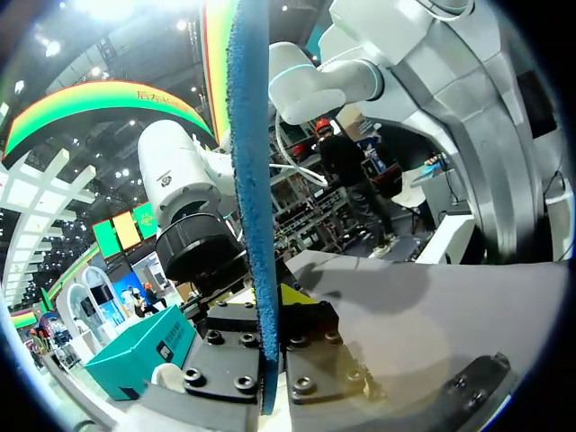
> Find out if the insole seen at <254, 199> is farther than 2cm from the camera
Yes.
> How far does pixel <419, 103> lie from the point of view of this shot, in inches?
12.0in.
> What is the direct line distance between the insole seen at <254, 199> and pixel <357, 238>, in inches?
118.2in.
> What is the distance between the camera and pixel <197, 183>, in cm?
20.6cm.
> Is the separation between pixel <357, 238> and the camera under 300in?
Yes.
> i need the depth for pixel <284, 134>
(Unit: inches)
97.3in.
